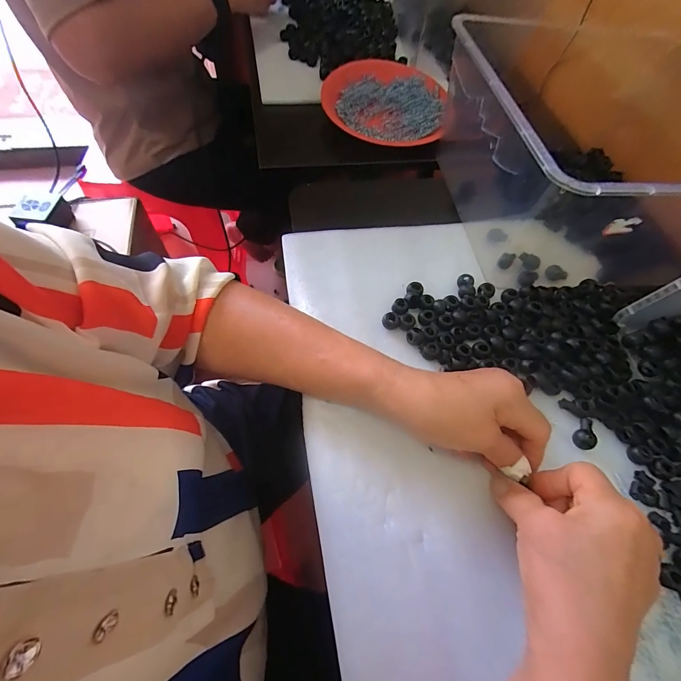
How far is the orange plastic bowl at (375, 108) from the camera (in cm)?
51.6
